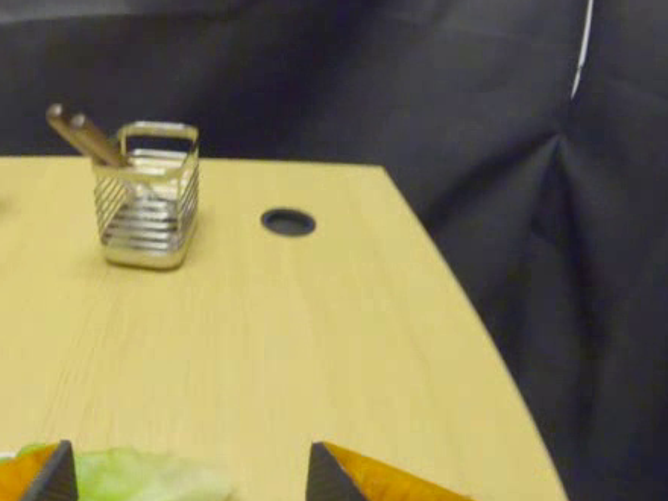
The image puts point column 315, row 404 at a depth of 30.7cm.
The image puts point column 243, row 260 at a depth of 43.3cm.
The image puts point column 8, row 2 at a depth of 50.3cm.
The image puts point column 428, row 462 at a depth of 27.8cm.
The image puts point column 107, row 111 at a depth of 64.6cm.
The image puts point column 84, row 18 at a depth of 55.4cm.
